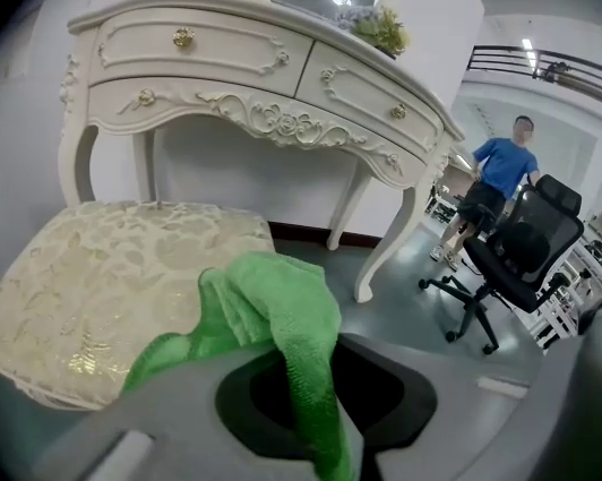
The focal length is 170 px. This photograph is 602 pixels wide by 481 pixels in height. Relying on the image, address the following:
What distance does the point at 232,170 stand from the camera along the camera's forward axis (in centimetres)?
73.2

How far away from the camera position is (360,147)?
0.345 m

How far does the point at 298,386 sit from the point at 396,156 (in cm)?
46.5

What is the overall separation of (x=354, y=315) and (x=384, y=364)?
0.719 meters

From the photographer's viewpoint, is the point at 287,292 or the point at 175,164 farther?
the point at 175,164

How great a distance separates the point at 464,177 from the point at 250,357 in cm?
631.6

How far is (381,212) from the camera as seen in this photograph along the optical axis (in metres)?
1.052

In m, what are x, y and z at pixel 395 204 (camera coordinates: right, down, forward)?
(0.630, -0.254, 1.035)

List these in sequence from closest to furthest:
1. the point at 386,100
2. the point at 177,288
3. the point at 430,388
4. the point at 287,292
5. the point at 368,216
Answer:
the point at 430,388 < the point at 287,292 < the point at 177,288 < the point at 386,100 < the point at 368,216

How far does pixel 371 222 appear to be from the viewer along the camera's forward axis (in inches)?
42.84

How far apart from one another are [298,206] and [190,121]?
2.073 feet

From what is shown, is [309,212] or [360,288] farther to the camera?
[309,212]

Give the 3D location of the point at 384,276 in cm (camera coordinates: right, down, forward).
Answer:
(51.5, 22.4, 96.6)

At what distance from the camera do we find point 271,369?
6.4 centimetres

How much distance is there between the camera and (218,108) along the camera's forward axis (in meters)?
0.250

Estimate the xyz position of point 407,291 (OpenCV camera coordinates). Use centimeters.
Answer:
(65.4, 31.1, 89.6)

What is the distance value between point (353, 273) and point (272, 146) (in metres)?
0.769

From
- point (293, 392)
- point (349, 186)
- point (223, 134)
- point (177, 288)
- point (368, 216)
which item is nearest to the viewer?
point (293, 392)

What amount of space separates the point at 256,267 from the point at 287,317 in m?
0.040

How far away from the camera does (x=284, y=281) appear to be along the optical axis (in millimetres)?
101

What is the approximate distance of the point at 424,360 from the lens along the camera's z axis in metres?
0.050

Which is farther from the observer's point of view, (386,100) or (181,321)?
(386,100)

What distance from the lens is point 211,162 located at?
689 mm
